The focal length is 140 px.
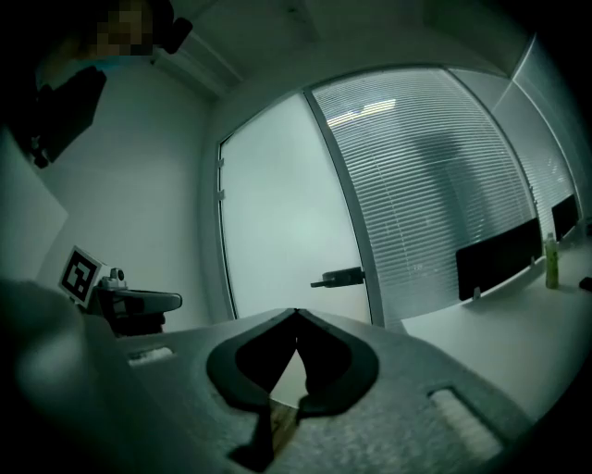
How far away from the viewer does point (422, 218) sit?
505mm

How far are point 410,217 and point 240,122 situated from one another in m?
1.50

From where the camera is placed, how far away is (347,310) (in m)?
0.61

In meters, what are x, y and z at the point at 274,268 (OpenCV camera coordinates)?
(-0.132, 0.193, 0.790)

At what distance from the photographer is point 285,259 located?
0.76 meters

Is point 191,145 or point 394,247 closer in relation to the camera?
point 394,247

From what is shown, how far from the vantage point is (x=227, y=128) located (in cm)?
110.8

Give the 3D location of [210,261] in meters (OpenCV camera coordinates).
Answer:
(-0.703, 0.210, 1.018)

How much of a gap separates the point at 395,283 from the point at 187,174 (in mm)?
1787

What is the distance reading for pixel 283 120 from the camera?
85.2cm

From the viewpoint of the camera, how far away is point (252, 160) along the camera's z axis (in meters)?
0.93

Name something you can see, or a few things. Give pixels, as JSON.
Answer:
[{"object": "handle", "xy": [339, 275]}]

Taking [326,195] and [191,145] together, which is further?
[191,145]

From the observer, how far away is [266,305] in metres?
0.79

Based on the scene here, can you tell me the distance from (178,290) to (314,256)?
1022 mm

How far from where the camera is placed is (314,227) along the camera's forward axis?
708 mm

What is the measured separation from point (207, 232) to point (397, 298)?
1.35 m

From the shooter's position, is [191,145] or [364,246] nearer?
[364,246]
